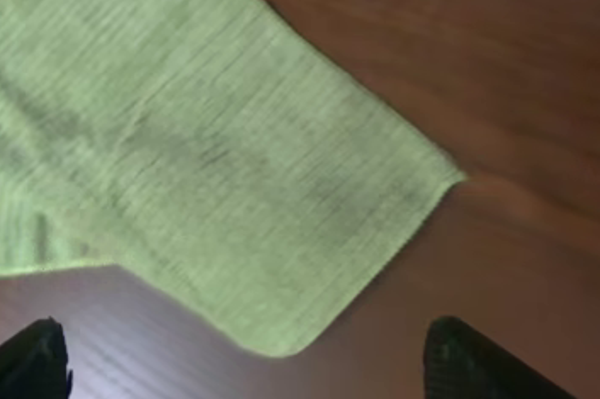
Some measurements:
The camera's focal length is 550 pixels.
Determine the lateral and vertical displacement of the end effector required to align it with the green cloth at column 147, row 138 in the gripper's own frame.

left: 53 millimeters and down: 49 millimeters

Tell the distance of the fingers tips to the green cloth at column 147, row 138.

230 millimeters

